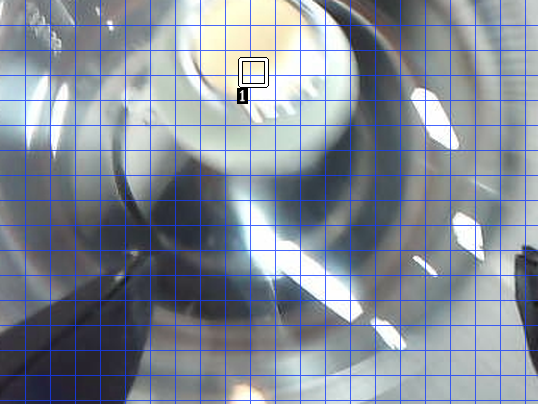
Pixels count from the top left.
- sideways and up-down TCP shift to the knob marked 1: 2.6 centimeters to the left and 1.5 centimeters up
